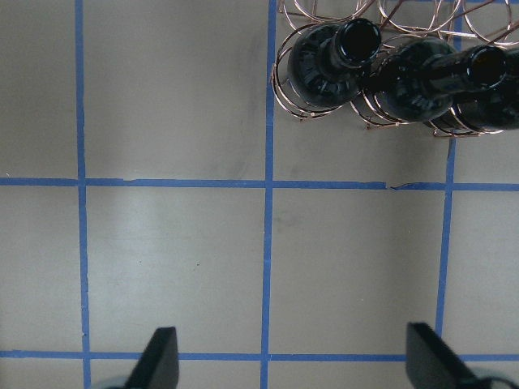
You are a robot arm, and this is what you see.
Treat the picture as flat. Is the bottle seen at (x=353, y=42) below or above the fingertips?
above
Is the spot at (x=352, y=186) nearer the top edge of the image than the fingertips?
yes
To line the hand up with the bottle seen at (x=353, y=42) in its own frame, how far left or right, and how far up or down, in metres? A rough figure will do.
right 0.04 m, up 0.15 m
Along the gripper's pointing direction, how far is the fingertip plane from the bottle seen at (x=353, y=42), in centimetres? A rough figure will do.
8 cm
